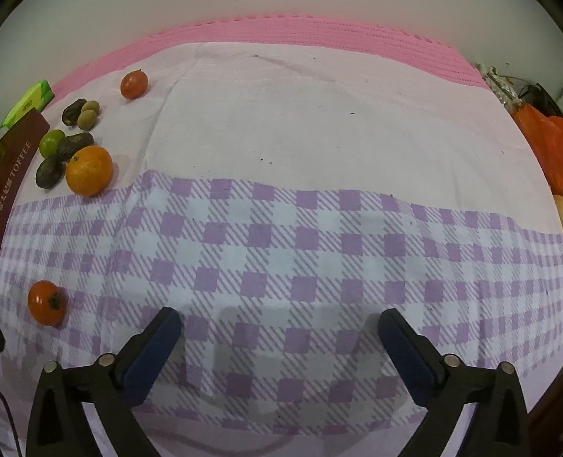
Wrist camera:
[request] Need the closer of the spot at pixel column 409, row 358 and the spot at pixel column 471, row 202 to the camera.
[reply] The spot at pixel column 409, row 358
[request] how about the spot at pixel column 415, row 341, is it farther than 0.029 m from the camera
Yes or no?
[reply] Yes
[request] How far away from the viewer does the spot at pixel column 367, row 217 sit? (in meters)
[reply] 0.13 m
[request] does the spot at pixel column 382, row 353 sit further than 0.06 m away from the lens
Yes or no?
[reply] Yes
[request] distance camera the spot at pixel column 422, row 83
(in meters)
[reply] 0.22 m
